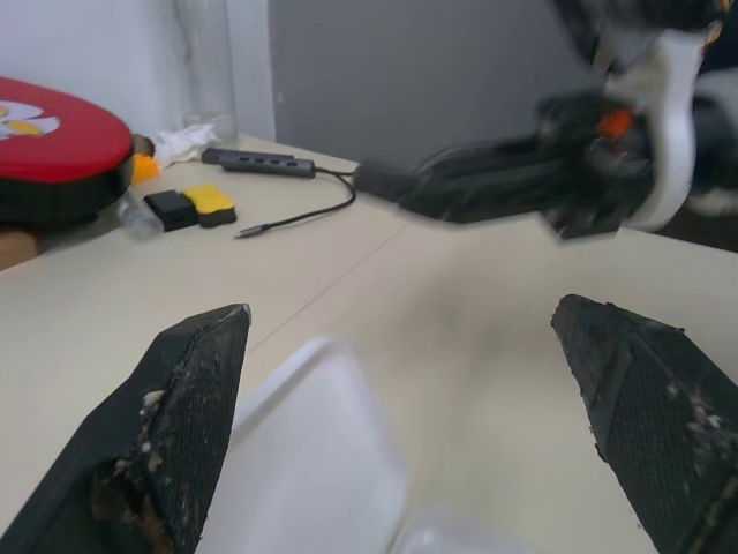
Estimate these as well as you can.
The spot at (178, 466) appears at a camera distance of 2.5 inches.
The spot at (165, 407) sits 2.4 inches from the camera.
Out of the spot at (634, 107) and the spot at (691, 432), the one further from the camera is the spot at (634, 107).
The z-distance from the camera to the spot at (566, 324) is 3.8 inches.
